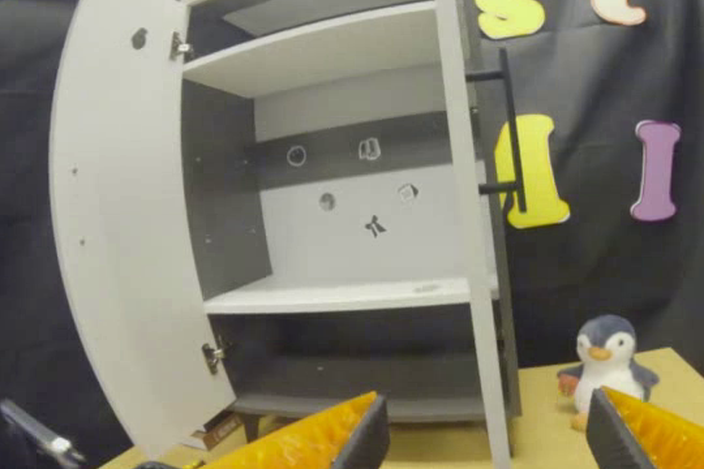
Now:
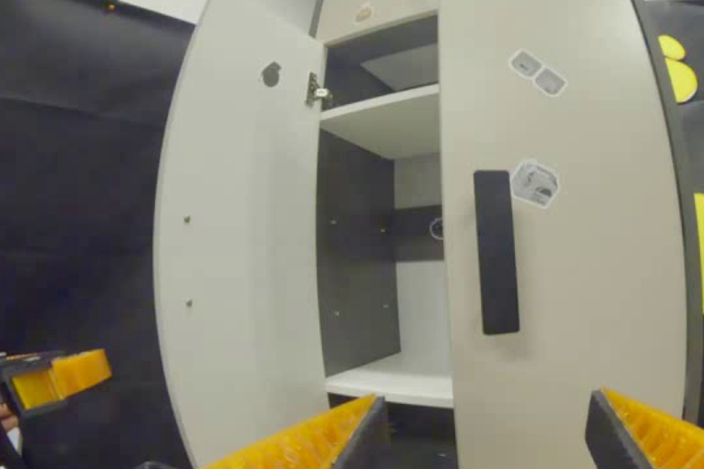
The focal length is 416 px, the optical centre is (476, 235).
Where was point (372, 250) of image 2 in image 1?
[236, 182]
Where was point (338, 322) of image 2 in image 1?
[209, 248]
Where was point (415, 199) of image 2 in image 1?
[274, 132]
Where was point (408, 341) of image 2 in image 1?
[278, 262]
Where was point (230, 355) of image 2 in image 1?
[122, 282]
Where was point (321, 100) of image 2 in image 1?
[183, 54]
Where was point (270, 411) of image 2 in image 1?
[161, 331]
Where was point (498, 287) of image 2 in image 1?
moved
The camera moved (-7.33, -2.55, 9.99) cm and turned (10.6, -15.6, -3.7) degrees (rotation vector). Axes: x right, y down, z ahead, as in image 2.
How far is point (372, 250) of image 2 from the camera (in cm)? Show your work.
In image 1: (236, 182)
Lens distortion: too large to triangulate
Depth: about 74.8 cm
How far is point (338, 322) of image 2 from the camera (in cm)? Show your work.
In image 1: (209, 248)
Lens distortion: too large to triangulate
Depth: about 62.2 cm
